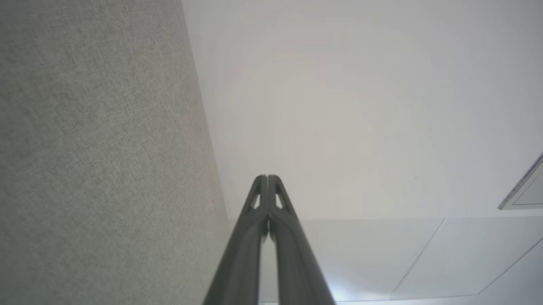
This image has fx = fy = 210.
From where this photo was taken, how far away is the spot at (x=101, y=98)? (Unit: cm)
15.4

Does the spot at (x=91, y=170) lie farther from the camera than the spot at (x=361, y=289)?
No.

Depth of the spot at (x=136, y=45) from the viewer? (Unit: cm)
19.3

